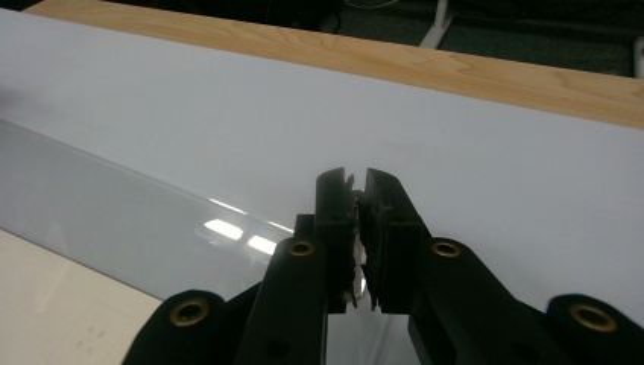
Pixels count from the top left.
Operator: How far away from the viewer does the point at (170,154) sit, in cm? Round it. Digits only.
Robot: 21
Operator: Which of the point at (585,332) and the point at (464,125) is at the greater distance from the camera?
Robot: point at (464,125)
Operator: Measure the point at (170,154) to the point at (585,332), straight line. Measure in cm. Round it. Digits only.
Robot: 22
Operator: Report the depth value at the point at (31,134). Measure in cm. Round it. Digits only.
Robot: 24
